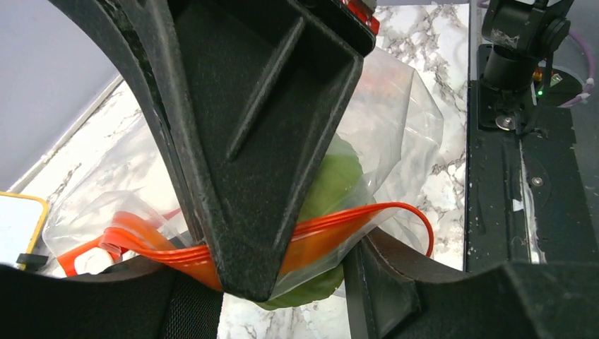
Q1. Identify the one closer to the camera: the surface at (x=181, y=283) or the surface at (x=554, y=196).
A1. surface at (x=181, y=283)

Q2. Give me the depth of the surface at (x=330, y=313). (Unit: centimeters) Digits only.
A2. 33.1

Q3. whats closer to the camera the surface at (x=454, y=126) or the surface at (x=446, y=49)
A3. surface at (x=454, y=126)

